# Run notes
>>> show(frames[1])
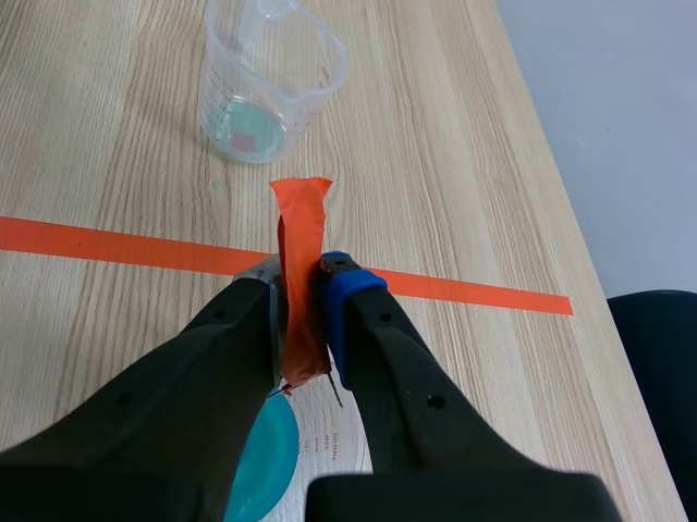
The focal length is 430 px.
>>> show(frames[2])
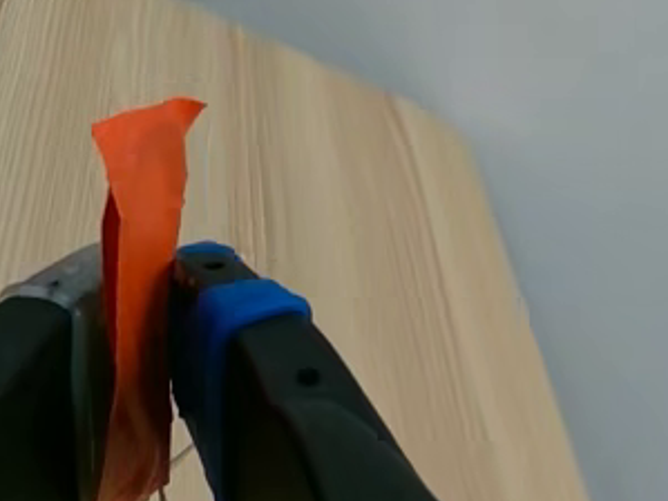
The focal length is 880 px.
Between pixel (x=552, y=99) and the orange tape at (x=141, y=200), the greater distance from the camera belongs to pixel (x=552, y=99).
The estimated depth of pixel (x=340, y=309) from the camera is 20.7 inches.
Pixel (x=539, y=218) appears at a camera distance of 30.3 inches.
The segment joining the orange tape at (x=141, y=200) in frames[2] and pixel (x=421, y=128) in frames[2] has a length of 25.0 inches.
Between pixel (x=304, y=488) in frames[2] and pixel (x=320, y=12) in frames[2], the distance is 28.1 inches.
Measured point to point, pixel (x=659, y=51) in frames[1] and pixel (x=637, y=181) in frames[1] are 10.0 inches apart.
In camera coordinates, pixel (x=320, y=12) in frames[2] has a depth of 29.6 inches.
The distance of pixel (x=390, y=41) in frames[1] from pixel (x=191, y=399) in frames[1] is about 19.7 inches.
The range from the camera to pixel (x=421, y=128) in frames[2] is 28.8 inches.
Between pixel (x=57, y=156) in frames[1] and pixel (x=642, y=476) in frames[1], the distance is 20.2 inches.
